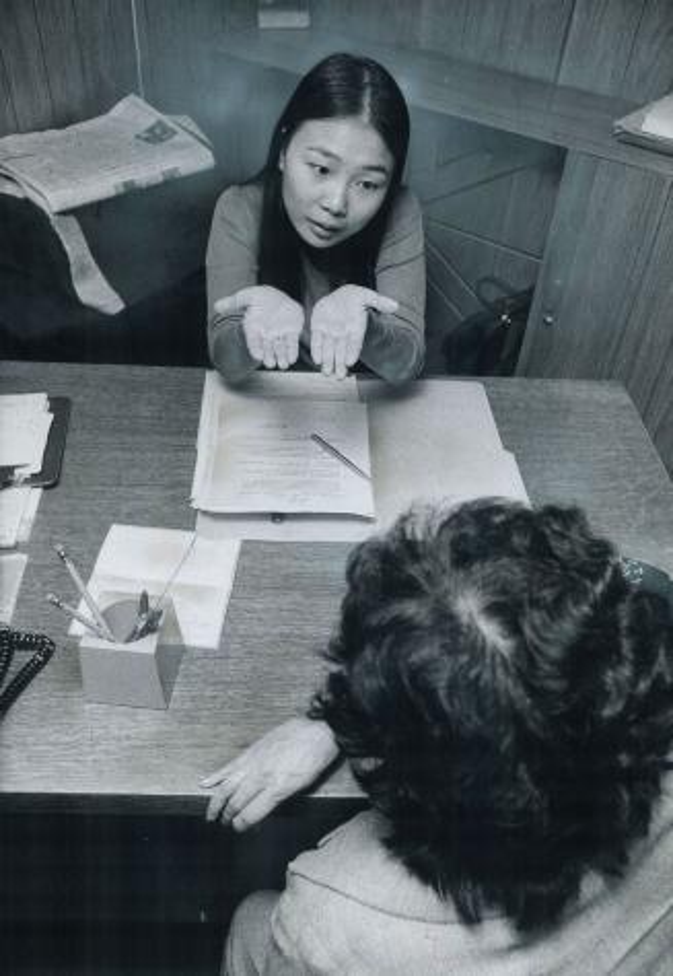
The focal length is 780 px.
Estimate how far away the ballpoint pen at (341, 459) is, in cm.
127.0
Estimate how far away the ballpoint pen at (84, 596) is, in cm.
88.1
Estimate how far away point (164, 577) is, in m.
1.09
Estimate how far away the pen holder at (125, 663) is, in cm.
91.0
